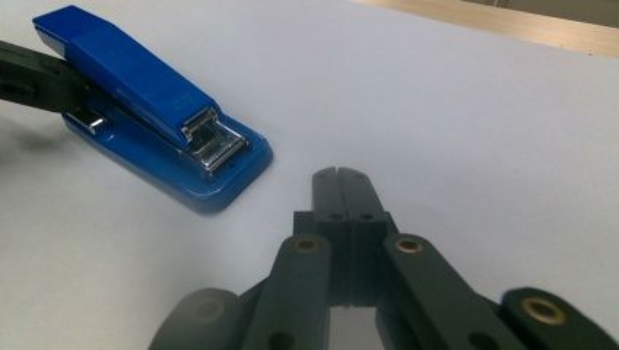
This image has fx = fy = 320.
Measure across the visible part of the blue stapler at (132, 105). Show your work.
Real size ≈ 12.7 cm
Edges: (50, 57), (256, 177)
Size in pixels = √((256 − 50)² + (177 − 57)²) = 238 px
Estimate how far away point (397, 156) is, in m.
0.163
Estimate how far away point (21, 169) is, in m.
0.170
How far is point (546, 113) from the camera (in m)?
0.178
